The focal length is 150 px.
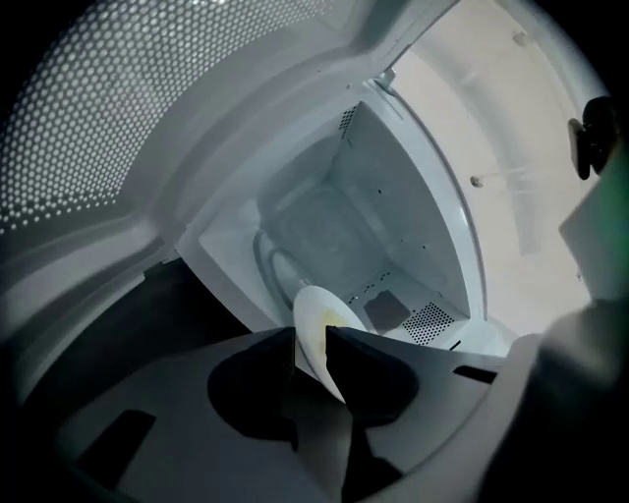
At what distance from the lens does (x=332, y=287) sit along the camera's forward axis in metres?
0.384

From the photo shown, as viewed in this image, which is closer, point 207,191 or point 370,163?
point 207,191

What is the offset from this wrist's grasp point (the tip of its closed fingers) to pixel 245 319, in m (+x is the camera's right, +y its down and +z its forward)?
(-0.070, 0.006, 0.016)

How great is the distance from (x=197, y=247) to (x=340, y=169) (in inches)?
9.75

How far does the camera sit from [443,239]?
0.125 meters

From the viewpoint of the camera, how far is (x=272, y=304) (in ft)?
0.458

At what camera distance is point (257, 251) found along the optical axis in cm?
17.7

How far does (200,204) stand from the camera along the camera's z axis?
9.3cm

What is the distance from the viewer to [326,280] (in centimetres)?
37.9

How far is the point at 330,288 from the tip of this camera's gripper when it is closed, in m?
0.279

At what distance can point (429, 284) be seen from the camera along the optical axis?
0.228m

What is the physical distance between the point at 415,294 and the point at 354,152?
0.881 feet

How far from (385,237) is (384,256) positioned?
0.064 m

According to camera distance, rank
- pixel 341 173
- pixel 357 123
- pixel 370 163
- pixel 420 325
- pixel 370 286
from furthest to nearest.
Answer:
pixel 370 286, pixel 341 173, pixel 420 325, pixel 370 163, pixel 357 123

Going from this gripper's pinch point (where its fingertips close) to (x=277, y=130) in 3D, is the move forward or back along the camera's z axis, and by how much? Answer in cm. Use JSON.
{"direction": "back", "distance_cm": 2.8}

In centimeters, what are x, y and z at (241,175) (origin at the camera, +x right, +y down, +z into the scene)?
(-5.2, -5.9, 9.7)

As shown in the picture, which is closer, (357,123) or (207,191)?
(207,191)

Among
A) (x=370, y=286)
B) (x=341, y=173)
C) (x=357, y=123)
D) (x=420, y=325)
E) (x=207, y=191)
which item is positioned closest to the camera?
(x=207, y=191)

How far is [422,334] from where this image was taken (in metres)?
0.184

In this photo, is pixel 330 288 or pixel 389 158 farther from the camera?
pixel 330 288

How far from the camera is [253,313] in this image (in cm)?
12.4

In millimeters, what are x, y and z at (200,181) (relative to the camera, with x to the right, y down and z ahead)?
(-73, -49, 79)

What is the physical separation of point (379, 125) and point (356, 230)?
0.885 feet

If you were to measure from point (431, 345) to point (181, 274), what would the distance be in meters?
0.317

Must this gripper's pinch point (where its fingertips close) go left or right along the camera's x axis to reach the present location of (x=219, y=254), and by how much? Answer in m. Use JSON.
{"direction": "left", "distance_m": 0.090}

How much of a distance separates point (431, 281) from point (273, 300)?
0.850ft

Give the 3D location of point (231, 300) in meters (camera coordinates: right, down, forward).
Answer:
(-0.071, 0.040, 0.120)
